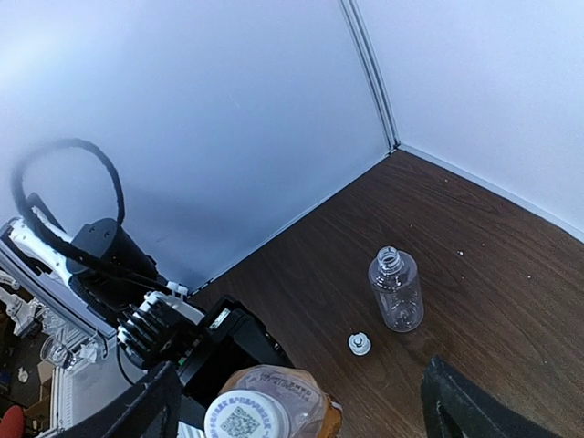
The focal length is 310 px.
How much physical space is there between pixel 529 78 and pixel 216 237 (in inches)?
29.06

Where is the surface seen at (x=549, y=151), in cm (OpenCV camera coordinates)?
(44.8, -11.6, 41.2)

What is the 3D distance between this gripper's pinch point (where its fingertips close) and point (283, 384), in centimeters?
4.7

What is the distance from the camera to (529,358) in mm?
332

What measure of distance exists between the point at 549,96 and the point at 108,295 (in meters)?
0.62

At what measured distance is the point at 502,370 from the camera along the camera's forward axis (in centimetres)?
34.3

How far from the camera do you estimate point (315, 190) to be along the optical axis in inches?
32.34

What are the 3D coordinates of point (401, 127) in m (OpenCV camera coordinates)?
(0.287, -0.247, 0.795)

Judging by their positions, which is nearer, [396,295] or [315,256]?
[396,295]

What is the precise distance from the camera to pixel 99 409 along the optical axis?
1.788 ft

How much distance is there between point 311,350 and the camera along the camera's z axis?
50.2 cm

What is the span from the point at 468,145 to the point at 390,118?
0.860 feet

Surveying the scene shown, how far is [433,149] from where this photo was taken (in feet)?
2.37

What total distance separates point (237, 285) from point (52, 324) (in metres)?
0.78

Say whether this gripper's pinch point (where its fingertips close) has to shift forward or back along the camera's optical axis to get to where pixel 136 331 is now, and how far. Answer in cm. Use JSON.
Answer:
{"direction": "forward", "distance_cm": 3.5}

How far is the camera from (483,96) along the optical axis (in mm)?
488

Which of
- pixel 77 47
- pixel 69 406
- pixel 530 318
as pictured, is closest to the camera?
pixel 530 318

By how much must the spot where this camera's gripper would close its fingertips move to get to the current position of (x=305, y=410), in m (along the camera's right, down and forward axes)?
(0.002, 0.032, 0.028)

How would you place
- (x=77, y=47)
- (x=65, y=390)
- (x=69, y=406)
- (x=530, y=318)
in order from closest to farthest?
(x=530, y=318) → (x=77, y=47) → (x=69, y=406) → (x=65, y=390)

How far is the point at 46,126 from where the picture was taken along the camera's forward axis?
45.1cm

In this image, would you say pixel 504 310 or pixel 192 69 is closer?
pixel 504 310

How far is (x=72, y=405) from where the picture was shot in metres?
0.58

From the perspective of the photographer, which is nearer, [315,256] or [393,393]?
[393,393]

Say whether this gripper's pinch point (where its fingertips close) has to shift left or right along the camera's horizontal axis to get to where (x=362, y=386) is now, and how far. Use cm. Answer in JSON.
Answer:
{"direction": "right", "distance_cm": 10.0}

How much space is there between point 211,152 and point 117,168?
0.681 feet

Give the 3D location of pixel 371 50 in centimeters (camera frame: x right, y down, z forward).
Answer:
(18.9, -41.8, 68.6)

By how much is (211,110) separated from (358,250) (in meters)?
0.42
